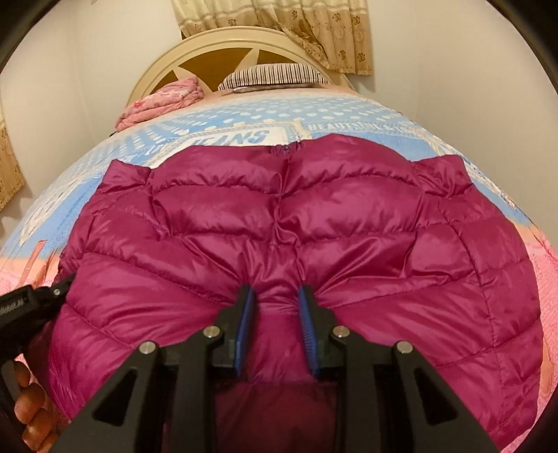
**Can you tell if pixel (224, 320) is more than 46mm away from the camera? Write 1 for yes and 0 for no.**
1

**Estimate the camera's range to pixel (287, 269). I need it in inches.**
4

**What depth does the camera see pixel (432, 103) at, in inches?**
41

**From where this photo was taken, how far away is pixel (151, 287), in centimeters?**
10

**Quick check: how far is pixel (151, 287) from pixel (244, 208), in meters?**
0.07

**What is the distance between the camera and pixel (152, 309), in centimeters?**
9

